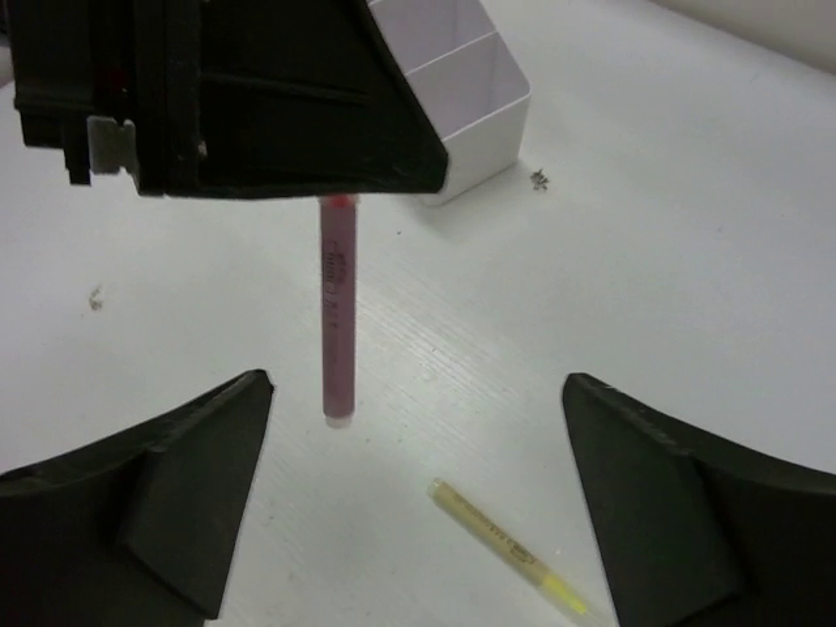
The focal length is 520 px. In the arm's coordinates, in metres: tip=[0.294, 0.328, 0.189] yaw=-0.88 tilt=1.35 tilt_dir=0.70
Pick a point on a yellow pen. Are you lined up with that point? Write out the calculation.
Yellow pen: pixel (510, 549)
Going straight down, the gripper lands at: (428, 489)
Error right in the picture ≈ 0.045 m
Error up in the picture ≈ -0.033 m
Picture right, in the arm's axes = (cos(yaw), sin(yaw)) = (cos(-0.88), sin(-0.88)) = (0.637, -0.771)
Picture up, in the arm's axes = (-sin(yaw), cos(yaw)) = (0.771, 0.637)
Move = error right × picture right + error up × picture up = 0.045 × (0.637, -0.771) + (-0.033) × (0.771, 0.637) = (0.003, -0.056) m
New position = tip + move = (0.294, 0.328) + (0.003, -0.056) = (0.297, 0.272) m
Length of the move = √(0.003² + (-0.056)²) = 0.056 m
Lined up (within 0.02 m)? 0.056 ≥ 0.02, so no
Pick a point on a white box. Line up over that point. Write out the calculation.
White box: pixel (457, 79)
Going straight down, the gripper lands at: (428, 489)
Error right in the picture ≈ 0.026 m
Error up in the picture ≈ 0.273 m
Picture right, in the arm's axes = (cos(yaw), sin(yaw)) = (cos(-0.88), sin(-0.88)) = (0.637, -0.771)
Picture up, in the arm's axes = (-sin(yaw), cos(yaw)) = (0.771, 0.637)
Move = error right × picture right + error up × picture up = 0.026 × (0.637, -0.771) + 0.273 × (0.771, 0.637) = (0.227, 0.154) m
New position = tip + move = (0.294, 0.328) + (0.227, 0.154) = (0.521, 0.482) m
Length of the move = √(0.227² + 0.154²) = 0.274 m
Lined up before moving (within 0.02 m)? 0.274 ≥ 0.02, so no
